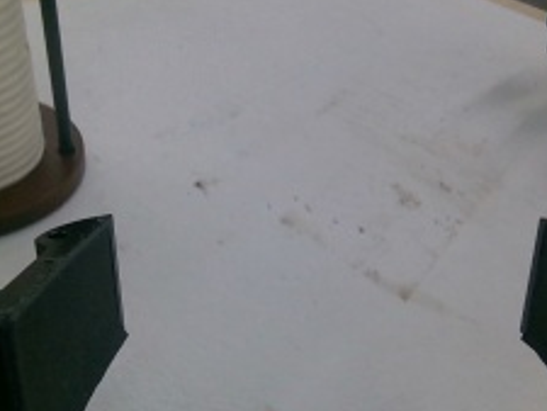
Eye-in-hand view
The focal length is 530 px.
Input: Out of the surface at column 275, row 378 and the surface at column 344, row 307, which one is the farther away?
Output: surface at column 344, row 307
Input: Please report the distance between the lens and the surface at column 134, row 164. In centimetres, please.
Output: 28.7
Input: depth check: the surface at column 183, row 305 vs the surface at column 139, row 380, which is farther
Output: surface at column 183, row 305
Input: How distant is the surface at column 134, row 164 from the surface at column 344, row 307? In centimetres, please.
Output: 13.7
